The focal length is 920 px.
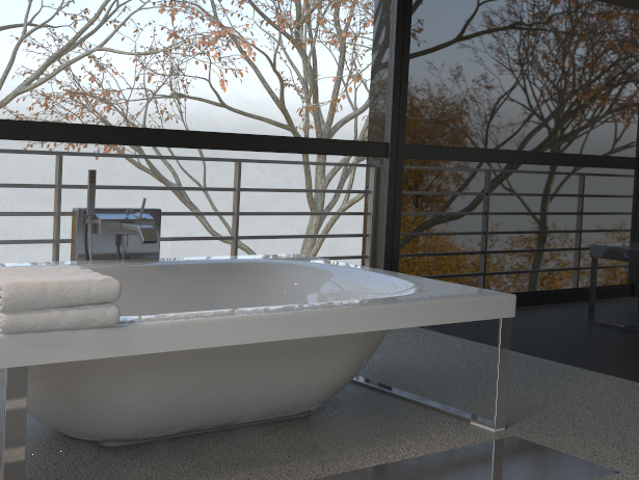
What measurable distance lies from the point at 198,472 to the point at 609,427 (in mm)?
1665

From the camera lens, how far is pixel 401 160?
5.58 metres

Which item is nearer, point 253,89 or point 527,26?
point 527,26

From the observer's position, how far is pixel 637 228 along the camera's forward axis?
173 inches

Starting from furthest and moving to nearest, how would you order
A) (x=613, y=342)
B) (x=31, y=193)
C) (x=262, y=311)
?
(x=31, y=193)
(x=613, y=342)
(x=262, y=311)

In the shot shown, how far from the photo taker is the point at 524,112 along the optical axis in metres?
4.87

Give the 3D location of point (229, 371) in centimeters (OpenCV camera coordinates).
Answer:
(-29, 42, 299)

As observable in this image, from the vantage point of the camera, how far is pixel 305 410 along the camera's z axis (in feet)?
11.3

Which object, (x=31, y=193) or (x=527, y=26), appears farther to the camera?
(x=31, y=193)

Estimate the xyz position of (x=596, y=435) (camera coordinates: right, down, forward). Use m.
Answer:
(1.02, 0.72, 3.49)

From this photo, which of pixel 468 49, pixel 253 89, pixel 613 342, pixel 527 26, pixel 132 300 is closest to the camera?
pixel 132 300

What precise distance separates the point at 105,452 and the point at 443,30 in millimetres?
3312

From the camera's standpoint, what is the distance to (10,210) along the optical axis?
5.47 metres

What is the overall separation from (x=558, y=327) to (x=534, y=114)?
1094 millimetres

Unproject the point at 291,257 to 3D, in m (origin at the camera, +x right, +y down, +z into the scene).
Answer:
(-0.13, 0.08, 4.31)

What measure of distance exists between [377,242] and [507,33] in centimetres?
494

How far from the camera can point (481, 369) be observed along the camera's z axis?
4.49 m

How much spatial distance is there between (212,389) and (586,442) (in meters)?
1.39

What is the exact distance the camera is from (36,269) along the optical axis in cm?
251

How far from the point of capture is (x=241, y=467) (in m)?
2.90

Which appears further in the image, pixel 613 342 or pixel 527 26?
pixel 527 26

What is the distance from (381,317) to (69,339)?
109cm

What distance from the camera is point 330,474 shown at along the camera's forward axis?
2.89 m
